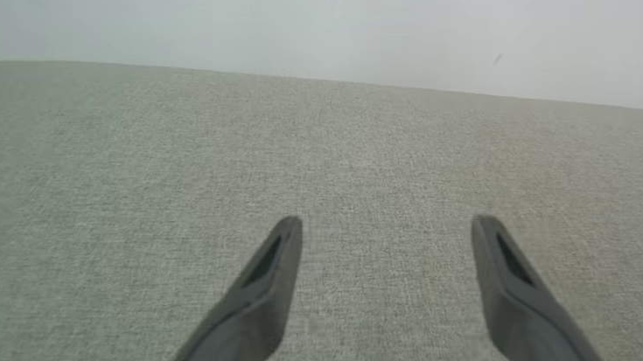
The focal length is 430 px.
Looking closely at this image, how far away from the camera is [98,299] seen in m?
0.176

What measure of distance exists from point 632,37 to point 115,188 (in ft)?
2.152

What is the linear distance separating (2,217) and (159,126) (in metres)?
0.102

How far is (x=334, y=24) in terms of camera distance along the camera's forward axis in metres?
0.532

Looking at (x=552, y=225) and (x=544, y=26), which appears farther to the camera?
(x=544, y=26)

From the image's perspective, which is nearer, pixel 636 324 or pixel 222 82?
pixel 636 324

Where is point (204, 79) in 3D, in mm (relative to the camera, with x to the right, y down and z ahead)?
(-99, -85, 376)

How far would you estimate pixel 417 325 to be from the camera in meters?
0.170

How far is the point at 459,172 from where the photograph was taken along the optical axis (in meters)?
0.260

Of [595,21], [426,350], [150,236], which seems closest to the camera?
[426,350]

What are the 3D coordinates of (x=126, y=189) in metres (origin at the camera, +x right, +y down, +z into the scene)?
(-0.099, 0.005, 0.230)

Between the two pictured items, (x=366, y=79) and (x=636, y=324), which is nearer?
(x=636, y=324)

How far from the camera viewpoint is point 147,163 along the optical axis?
25.0 centimetres

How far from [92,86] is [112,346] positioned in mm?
243

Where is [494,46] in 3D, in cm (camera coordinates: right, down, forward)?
(23.1, -18.0, 55.3)

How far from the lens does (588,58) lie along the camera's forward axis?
56.3cm

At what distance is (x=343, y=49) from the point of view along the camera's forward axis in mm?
549

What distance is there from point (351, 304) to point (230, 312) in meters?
0.107

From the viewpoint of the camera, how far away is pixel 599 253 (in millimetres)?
209

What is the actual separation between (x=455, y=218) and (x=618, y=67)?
1.746ft

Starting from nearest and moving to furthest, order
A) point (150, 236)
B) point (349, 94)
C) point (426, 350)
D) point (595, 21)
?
point (426, 350) → point (150, 236) → point (349, 94) → point (595, 21)

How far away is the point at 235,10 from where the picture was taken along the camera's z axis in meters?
0.519

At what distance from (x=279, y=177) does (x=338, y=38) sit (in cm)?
34.7
